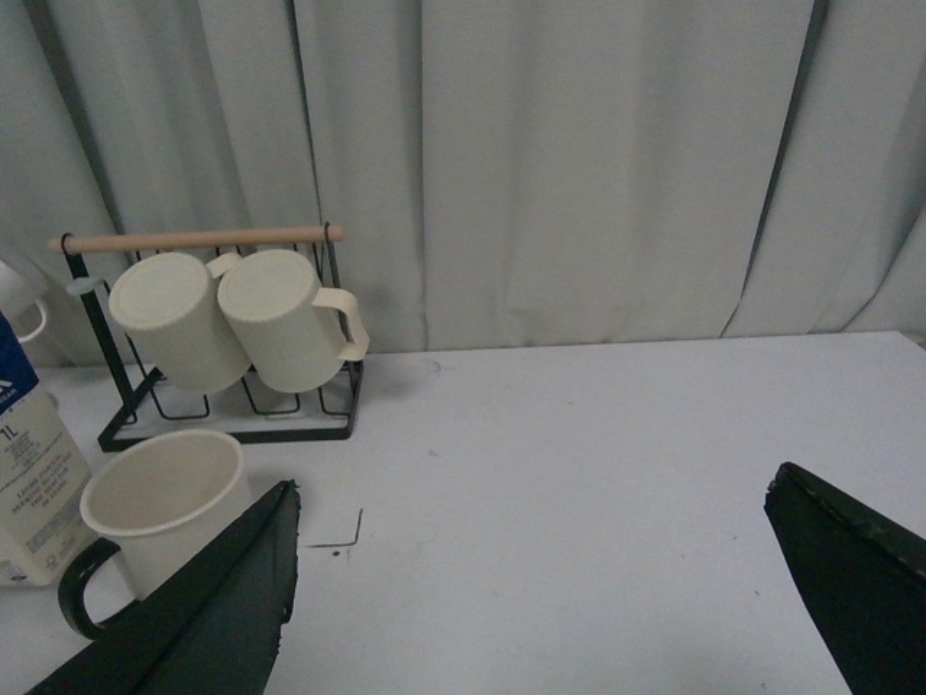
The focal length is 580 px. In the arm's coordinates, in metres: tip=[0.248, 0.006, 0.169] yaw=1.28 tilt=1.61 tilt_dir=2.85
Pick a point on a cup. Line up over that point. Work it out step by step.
Cup: at (152, 498)
Spot straight below the gripper: below the picture
Gap right in the picture ≈ -0.229 m
Gap up in the picture ≈ 0.226 m
Picture right, in the arm's axes = (cos(yaw), sin(yaw)) = (cos(1.28), sin(1.28)) = (0.287, 0.958)
Picture up, in the arm's axes = (-sin(yaw), cos(yaw)) = (-0.958, 0.287)
Move = gap right × picture right + gap up × picture up = -0.229 × (0.287, 0.958) + 0.226 × (-0.958, 0.287) = (-0.282, -0.155) m
Goal = tip + move = (0.248, 0.006) + (-0.282, -0.155) = (-0.034, -0.149) m
Length of the move = √((-0.282)² + (-0.155)²) = 0.322 m
Already lined up (within 0.02 m)? 0.322 ≥ 0.02, so no
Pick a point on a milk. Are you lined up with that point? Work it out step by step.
Milk: at (29, 465)
Spot straight below the gripper: below the picture
Gap right in the picture ≈ -0.261 m
Gap up in the picture ≈ 0.183 m
Picture right, in the arm's axes = (cos(yaw), sin(yaw)) = (cos(1.28), sin(1.28)) = (0.287, 0.958)
Picture up, in the arm's axes = (-sin(yaw), cos(yaw)) = (-0.958, 0.287)
Move = gap right × picture right + gap up × picture up = -0.261 × (0.287, 0.958) + 0.183 × (-0.958, 0.287) = (-0.250, -0.198) m
Goal = tip + move = (0.248, 0.006) + (-0.250, -0.198) = (-0.002, -0.192) m
Length of the move = √((-0.250)² + (-0.198)²) = 0.319 m
Lined up (within 0.02 m)? 0.319 ≥ 0.02, so no
